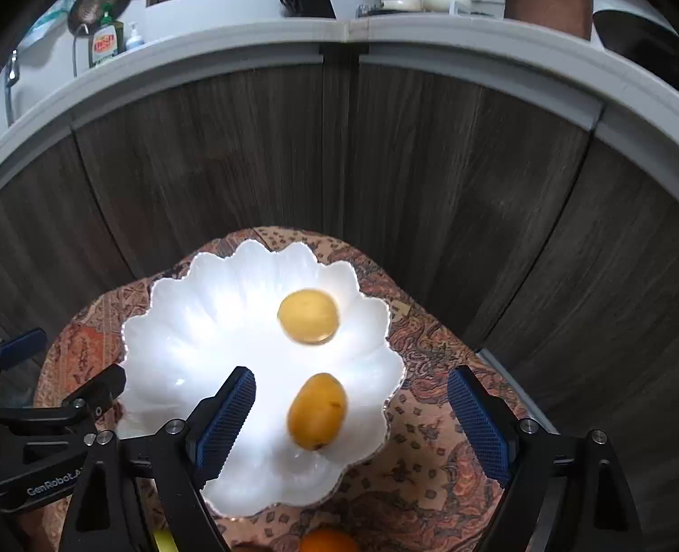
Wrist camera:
Distance (the small round table seen at (437, 499), point (156, 210)) (cm):
53
depth at point (425, 426) (cm):
23
the small round table seen at (437, 499) camera depth (cm):
18
camera-to-point (252, 300) distance (cm):
32
point (150, 238) depth from viewpoint (cm):
39
